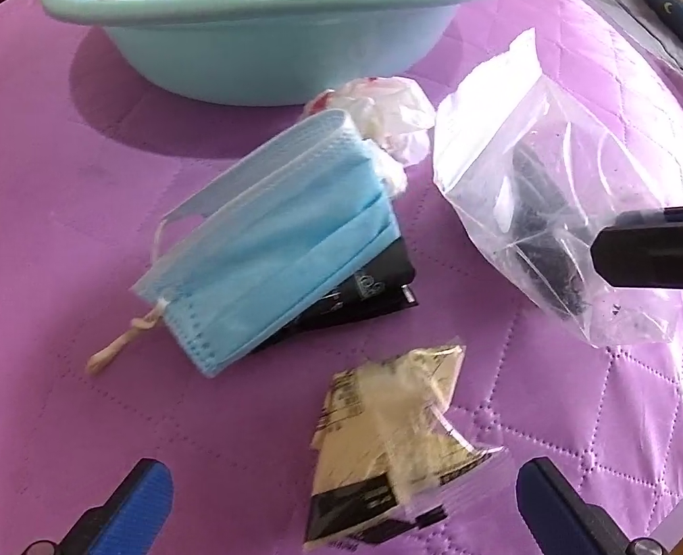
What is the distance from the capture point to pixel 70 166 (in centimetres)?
19.5

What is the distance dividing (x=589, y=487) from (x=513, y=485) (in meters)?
0.045

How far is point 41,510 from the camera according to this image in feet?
0.415

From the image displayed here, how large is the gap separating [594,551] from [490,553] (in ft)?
0.341

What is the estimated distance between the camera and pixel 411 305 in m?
0.173

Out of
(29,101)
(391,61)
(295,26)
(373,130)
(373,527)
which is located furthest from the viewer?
(29,101)

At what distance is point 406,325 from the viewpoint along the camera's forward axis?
17.6 cm

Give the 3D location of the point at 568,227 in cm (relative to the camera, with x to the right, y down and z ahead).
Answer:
(7.6, -1.9, 12.5)

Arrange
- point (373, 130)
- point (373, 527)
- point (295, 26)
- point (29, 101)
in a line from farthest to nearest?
point (29, 101) → point (373, 130) → point (295, 26) → point (373, 527)

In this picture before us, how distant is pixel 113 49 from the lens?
0.779 ft

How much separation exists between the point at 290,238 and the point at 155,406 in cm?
8.9

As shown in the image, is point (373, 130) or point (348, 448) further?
point (373, 130)

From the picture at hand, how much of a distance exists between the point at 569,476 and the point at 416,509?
3.60 inches

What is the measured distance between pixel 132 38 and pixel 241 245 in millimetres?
117

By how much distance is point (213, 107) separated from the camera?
0.712 ft

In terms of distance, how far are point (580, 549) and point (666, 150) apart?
0.317m

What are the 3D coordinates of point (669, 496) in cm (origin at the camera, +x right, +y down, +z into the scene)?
(18.5, 11.2, 15.3)

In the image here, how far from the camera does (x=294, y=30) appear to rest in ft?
0.469

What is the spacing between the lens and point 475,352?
0.173 metres

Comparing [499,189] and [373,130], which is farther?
[373,130]

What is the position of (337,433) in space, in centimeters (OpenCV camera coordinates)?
(-0.1, 5.1, 13.0)

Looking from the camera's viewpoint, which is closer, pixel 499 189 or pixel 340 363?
pixel 499 189

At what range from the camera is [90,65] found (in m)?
0.230
